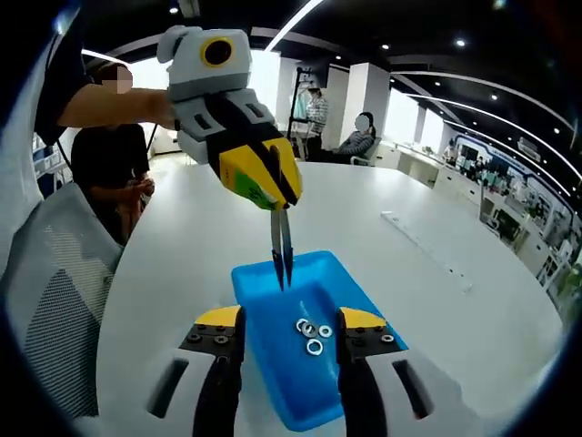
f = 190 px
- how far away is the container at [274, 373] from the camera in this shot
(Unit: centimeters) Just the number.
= 13.9
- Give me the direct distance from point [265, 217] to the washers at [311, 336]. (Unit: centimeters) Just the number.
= 25.3
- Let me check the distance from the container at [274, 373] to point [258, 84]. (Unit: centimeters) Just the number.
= 426.6
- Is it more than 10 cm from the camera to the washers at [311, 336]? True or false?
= true
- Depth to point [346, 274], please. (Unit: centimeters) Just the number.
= 20.2
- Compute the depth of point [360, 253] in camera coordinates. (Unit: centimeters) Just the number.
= 31.8
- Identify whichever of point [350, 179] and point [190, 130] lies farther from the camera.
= point [350, 179]
